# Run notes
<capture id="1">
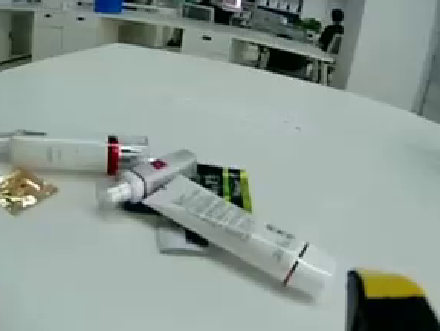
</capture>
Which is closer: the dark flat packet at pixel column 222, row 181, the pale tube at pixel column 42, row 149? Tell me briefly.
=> The pale tube sits closer.
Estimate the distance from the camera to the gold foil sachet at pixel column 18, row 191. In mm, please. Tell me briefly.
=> I'd say 288 mm.
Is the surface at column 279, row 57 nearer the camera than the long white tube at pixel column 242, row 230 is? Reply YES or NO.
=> NO
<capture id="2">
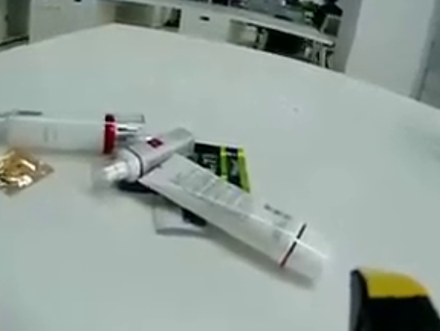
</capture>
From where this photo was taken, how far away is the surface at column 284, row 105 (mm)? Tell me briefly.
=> About 635 mm.
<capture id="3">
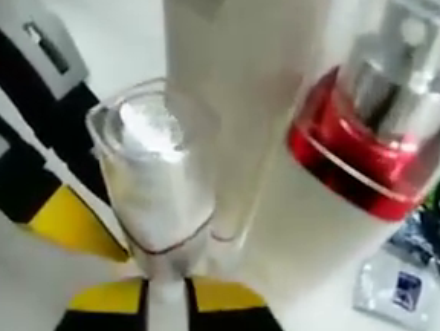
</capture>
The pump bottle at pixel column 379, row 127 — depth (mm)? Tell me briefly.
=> Around 59 mm.
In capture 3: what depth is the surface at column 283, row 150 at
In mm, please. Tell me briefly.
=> The surface at column 283, row 150 sits about 77 mm away.
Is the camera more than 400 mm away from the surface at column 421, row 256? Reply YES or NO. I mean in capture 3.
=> NO
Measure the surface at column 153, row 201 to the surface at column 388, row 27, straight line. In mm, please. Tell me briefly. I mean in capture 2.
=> That's roughly 2652 mm.
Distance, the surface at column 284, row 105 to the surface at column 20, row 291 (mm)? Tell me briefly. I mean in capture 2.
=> About 567 mm.
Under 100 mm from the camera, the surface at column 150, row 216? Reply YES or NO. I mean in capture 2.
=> NO
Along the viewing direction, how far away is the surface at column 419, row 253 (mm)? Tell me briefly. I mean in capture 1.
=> Approximately 330 mm.
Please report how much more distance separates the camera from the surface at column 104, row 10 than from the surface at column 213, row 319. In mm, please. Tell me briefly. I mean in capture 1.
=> Around 2321 mm deeper.
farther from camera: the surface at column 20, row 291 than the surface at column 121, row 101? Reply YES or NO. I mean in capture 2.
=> NO
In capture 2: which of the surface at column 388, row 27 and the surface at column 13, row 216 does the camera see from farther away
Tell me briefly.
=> The surface at column 388, row 27 sits farther back.
